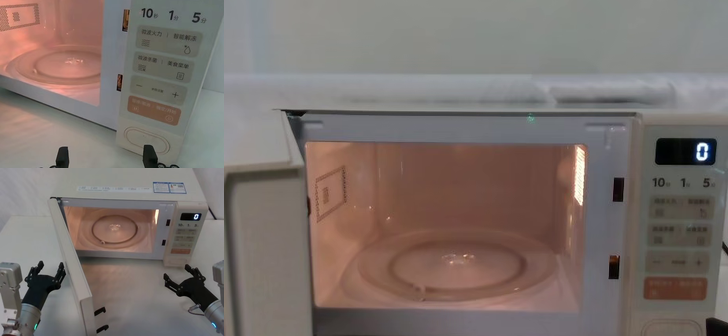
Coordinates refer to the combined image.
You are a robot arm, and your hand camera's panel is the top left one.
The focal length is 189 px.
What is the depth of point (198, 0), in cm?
15.4
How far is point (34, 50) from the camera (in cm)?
52.1
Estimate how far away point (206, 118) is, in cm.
35.8
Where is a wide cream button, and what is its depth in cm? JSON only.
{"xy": [149, 139], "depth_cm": 23.7}
